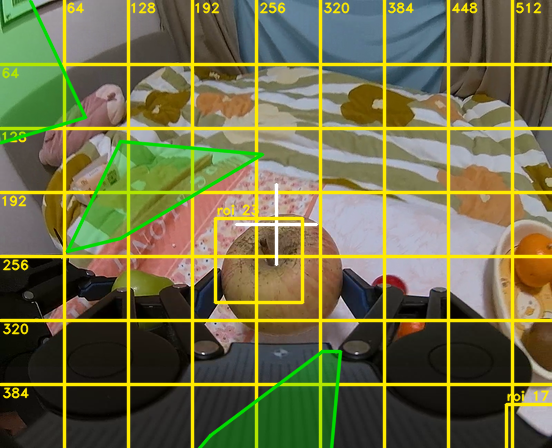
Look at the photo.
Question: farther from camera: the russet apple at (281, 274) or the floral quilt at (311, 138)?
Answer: The floral quilt.

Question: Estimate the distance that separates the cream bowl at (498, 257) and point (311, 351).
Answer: 24.2 cm.

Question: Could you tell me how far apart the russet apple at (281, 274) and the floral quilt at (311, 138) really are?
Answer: 66.0 cm.

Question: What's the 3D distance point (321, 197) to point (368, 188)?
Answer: 31.1 cm.

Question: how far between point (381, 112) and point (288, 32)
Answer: 83.8 cm.

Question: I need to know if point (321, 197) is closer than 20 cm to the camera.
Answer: No.

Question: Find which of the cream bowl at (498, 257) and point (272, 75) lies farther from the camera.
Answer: Point (272, 75).

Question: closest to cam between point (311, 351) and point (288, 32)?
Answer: Point (311, 351).

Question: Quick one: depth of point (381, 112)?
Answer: 75.8 cm.

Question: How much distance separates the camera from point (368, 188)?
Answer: 57.5 cm.

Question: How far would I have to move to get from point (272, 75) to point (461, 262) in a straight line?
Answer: 116.5 cm.

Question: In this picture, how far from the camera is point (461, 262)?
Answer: 22.1 cm.

